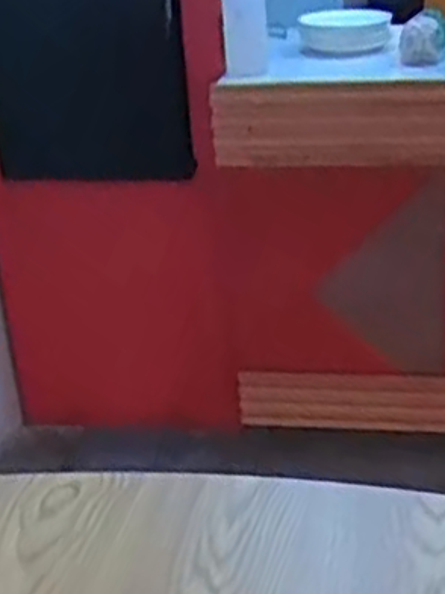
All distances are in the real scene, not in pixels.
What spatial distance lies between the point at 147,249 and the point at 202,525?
3.995 feet

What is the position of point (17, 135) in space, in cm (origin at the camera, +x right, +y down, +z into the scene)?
(-40.6, -31.8, 199.2)

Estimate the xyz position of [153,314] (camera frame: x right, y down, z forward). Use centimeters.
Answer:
(-14.7, 3.9, 210.0)

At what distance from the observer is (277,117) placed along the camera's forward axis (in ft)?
6.059

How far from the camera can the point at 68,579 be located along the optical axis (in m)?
0.843

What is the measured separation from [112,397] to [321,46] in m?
0.883

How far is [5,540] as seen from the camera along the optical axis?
88.0cm

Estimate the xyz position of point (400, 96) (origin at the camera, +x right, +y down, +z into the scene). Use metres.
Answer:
(0.324, -0.362, 1.784)

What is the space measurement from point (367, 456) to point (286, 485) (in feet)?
4.070

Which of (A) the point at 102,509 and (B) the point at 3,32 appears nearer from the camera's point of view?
(A) the point at 102,509

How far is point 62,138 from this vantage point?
6.458ft

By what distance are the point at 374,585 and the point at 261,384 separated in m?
1.310

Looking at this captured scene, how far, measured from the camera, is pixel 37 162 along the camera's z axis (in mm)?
2012

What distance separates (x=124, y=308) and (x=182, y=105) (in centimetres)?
47.3

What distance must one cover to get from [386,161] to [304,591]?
1.184m

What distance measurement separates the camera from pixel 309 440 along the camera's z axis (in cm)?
211.5

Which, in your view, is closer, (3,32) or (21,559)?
(21,559)

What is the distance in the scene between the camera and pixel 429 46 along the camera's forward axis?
1844 millimetres

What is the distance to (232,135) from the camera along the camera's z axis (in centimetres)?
188.1

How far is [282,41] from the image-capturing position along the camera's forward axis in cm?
204.6
